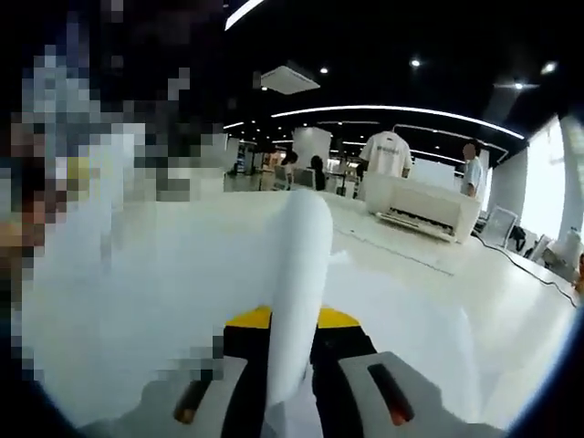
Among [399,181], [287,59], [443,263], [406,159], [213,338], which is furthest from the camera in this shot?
[287,59]

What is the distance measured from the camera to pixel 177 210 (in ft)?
1.300

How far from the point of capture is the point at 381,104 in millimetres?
3185

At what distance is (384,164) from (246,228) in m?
1.836

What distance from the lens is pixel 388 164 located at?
1.729 metres

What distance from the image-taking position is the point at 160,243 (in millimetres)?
226

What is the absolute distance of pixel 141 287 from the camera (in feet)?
0.433

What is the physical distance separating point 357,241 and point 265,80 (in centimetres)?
347.0

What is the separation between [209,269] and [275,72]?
326.7 centimetres

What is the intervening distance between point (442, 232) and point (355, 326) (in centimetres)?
58.6

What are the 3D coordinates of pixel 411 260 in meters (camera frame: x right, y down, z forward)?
(0.204, 0.066, 0.278)

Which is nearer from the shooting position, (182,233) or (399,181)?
(182,233)

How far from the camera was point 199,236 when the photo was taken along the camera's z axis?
271mm

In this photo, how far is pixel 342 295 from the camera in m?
0.179

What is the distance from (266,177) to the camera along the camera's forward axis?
4967mm

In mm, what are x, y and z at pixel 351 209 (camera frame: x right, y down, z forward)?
(216, -45, 680)

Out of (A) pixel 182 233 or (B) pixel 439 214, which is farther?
(B) pixel 439 214

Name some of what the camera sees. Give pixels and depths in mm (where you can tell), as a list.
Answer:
- white machine [419, 209]: 535 mm
- cable [534, 276]
- white table [155, 274]: 159 mm
